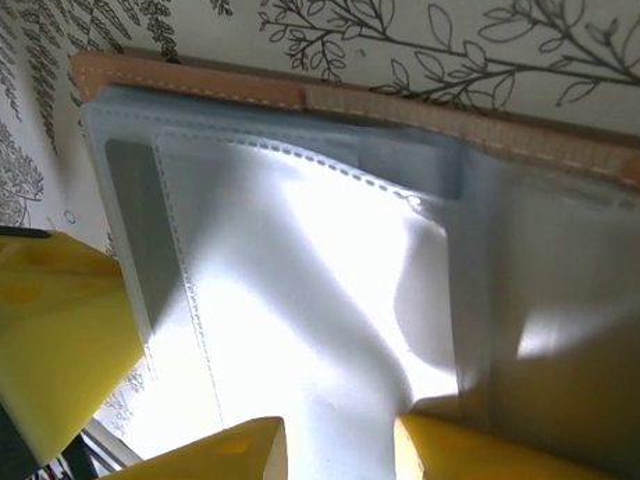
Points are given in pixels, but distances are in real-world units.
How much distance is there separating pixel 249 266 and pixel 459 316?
41 mm

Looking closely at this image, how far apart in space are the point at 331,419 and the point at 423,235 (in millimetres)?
51

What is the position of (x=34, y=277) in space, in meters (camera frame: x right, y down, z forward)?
(-0.064, 0.008, 0.122)

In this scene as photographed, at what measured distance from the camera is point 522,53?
0.196 feet

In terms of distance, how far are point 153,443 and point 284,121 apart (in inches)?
6.61

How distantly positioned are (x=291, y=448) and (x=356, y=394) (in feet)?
0.111

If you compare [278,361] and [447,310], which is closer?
[447,310]

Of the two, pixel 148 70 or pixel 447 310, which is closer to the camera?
pixel 447 310

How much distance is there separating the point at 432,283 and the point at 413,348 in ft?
0.045

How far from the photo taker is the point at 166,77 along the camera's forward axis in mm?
99

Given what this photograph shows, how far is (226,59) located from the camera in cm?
9.1

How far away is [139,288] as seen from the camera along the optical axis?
121 millimetres

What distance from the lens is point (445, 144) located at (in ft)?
0.222

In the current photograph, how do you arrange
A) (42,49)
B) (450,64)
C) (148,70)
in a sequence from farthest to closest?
(42,49)
(148,70)
(450,64)

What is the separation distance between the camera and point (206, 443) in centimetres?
8.1

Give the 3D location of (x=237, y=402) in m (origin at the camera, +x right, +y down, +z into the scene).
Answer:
(-0.020, 0.038, 0.130)

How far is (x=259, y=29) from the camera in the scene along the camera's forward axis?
0.083 meters

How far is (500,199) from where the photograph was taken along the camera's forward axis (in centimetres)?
6.6

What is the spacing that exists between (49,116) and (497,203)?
0.123 m

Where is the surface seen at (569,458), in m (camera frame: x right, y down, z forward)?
(0.036, 0.032, 0.077)

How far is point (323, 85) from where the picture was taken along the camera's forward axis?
0.080 m

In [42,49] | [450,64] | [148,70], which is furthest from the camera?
[42,49]

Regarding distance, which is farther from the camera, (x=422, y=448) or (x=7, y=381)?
(x=7, y=381)
